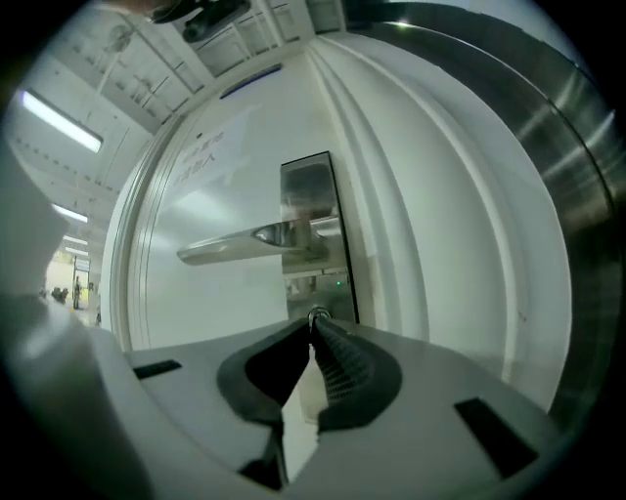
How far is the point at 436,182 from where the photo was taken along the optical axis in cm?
8.9

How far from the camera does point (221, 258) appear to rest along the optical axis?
0.111 m

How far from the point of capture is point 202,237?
0.208 meters

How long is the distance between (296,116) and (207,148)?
25.2 centimetres

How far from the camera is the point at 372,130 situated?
4.92 inches

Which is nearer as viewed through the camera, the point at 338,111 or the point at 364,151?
the point at 364,151

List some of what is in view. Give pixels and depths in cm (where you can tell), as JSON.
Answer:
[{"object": "small silver key", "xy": [316, 313]}, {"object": "brushed steel lock plate", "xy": [311, 190], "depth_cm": 16.1}, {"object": "long steel lever handle", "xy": [245, 240], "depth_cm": 9.4}]

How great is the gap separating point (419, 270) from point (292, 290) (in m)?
0.112

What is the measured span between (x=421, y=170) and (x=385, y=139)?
0.163 ft

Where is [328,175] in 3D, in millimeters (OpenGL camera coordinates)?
(17, 84, -160)

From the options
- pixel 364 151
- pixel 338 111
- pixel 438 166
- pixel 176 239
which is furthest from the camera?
pixel 176 239

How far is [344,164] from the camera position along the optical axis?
6.28 inches

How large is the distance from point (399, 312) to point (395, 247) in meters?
0.048

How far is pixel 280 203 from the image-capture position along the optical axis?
0.175 meters

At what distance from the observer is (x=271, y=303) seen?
150mm

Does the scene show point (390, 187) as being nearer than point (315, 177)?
Yes

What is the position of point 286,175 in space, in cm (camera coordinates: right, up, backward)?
(-3.5, 9.6, -18.0)

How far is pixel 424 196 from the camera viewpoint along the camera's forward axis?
94mm
